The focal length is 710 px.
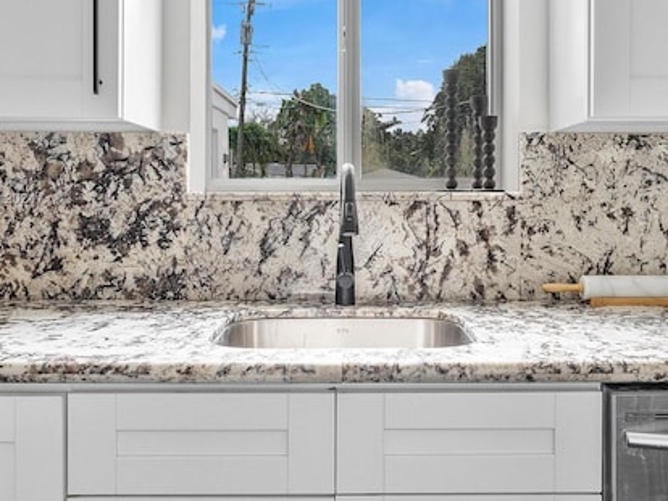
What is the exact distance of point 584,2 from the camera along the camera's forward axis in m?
1.64

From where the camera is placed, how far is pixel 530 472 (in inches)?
53.5

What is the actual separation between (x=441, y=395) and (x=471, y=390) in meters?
0.06

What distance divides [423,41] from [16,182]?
127 cm

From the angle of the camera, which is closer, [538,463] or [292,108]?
[538,463]

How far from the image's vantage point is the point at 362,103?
7.17 feet

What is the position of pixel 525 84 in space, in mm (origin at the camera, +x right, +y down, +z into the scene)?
(545, -474, 1978)

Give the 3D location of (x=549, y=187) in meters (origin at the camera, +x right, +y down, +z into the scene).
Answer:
(0.62, -0.18, 2.00)

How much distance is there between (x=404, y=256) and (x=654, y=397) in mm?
830

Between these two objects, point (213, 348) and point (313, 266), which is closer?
point (213, 348)

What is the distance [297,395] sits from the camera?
1.36m

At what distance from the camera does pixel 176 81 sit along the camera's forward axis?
1.98 metres

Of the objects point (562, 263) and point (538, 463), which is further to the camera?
point (562, 263)

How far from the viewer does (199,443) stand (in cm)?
136

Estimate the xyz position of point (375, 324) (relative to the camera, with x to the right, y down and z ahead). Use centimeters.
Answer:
(11, 20, 192)

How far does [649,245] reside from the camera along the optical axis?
6.57 ft

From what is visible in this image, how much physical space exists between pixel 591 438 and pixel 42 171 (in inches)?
61.6

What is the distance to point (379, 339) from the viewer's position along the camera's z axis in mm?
1919

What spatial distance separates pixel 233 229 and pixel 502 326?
80cm

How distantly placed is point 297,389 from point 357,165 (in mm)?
992

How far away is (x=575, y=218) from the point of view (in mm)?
2003
